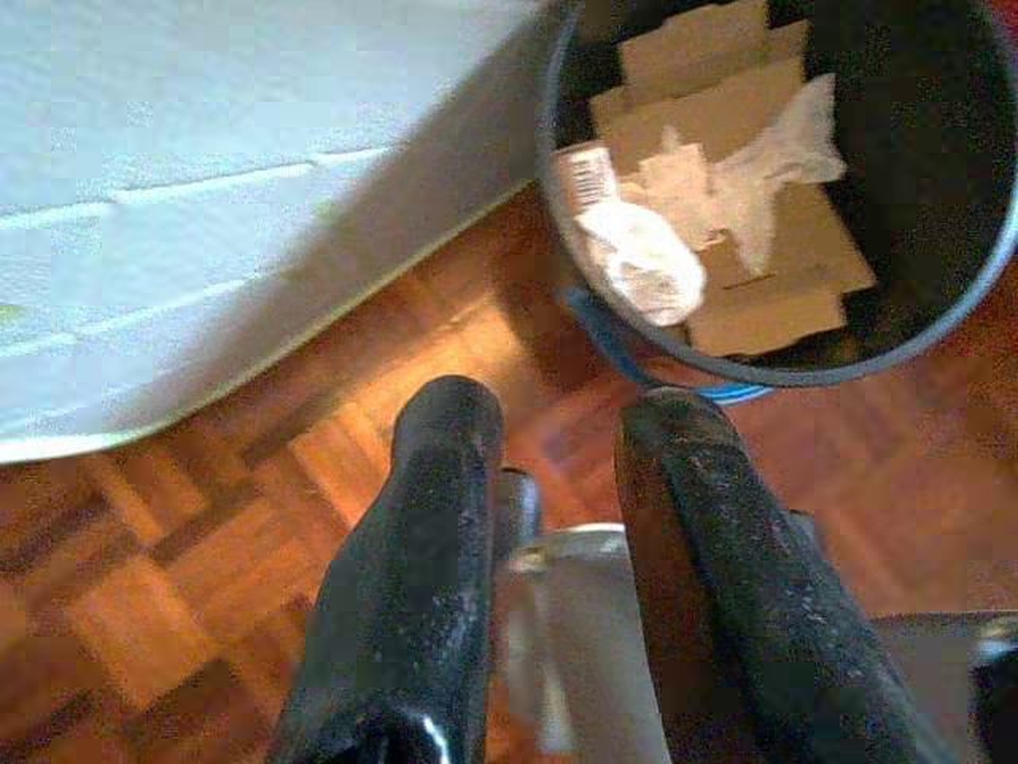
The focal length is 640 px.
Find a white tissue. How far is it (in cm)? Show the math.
Pixel: (652, 269)
Endpoints: (597, 204), (690, 313)
Size in pixels = sqrt((690 - 597)^2 + (313 - 204)^2) = 143 px
True size: about 10.5 cm
Distance = focal length * true size / size in pixels = 640 * 10.5 / 143 = 47.0 cm
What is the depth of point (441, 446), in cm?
7.4
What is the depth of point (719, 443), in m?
0.08
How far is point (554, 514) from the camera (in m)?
0.64
